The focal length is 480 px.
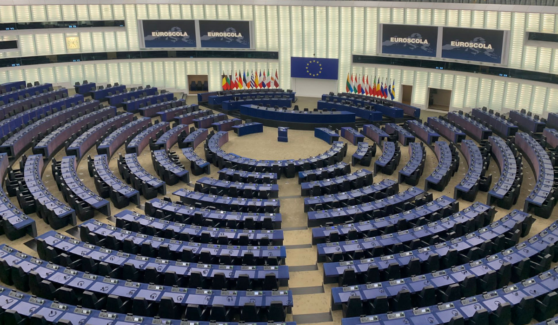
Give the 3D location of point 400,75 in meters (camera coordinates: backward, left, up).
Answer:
(-39.03, -9.95, 7.13)

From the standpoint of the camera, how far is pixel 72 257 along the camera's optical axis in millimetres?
16016

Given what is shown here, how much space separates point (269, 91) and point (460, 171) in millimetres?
19699

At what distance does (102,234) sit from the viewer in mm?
17156

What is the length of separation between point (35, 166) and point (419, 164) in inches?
758

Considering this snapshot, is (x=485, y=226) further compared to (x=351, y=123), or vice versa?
(x=351, y=123)

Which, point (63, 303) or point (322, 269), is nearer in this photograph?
point (63, 303)

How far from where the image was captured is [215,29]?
4097cm

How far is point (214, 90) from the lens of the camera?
143 ft

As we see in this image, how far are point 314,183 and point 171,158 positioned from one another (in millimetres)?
8745

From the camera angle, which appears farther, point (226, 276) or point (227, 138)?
point (227, 138)

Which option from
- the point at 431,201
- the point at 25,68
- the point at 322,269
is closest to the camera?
the point at 322,269

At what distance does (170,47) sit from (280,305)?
3256cm

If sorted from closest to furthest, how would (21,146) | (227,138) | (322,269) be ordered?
(322,269) < (21,146) < (227,138)

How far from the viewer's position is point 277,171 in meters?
25.4

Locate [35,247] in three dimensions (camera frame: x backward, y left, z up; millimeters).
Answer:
(-17953, 9158, -3193)

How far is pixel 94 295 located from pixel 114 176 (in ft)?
33.4

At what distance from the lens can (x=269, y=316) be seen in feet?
44.6

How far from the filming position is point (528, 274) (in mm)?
15430

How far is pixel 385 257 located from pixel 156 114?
24.7 meters

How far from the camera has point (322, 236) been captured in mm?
17844

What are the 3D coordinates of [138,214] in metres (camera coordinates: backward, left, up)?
(-18.89, 5.55, -2.05)

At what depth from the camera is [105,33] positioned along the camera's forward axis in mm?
40125
